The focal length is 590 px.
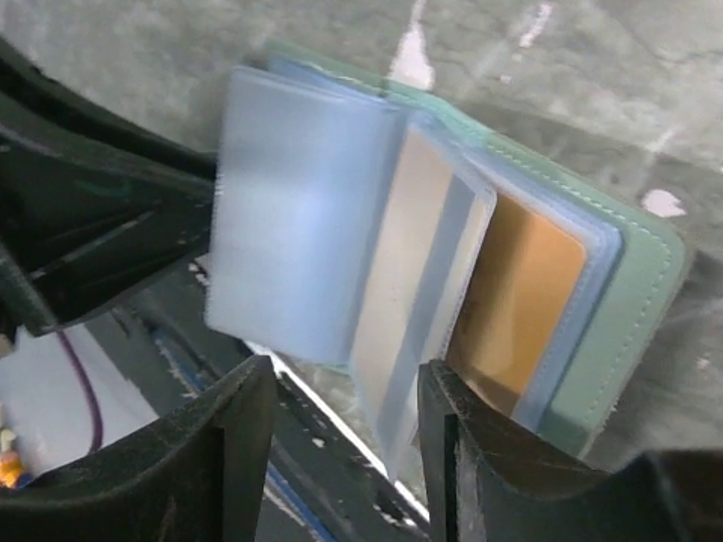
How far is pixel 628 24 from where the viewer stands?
0.428ft

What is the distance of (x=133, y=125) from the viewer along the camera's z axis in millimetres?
207

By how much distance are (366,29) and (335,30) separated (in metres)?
0.014

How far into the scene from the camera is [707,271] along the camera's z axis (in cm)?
13.0

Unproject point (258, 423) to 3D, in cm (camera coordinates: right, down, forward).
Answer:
(-2.5, 3.7, 14.4)

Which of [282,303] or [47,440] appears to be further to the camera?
[47,440]

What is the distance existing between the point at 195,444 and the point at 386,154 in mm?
110

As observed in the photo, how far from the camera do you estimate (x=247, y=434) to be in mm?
131

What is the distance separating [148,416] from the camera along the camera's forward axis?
0.361 meters

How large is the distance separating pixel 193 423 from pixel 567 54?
0.117 m

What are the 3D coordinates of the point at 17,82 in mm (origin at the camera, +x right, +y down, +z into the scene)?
(-106, -58, 184)

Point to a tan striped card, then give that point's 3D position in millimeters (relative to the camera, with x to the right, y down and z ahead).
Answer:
(420, 262), at (16, -2, 157)

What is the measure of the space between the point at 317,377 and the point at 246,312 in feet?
0.167

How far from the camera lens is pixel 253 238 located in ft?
0.642

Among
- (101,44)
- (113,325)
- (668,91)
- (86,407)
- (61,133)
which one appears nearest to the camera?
(668,91)

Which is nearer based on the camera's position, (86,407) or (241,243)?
(241,243)

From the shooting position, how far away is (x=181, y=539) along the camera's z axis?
0.273ft

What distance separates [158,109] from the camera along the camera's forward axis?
277mm
